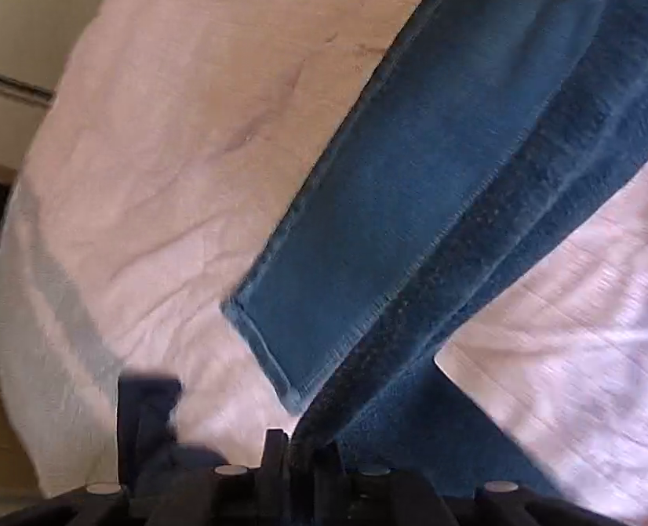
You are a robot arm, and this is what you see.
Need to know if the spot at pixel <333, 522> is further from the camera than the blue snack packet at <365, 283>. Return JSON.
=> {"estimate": null}
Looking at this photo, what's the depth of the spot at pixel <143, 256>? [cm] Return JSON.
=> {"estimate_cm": 73.8}
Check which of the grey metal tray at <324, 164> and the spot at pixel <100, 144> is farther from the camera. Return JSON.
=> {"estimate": null}
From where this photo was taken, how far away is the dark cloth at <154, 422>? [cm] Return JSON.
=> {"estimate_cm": 62.7}
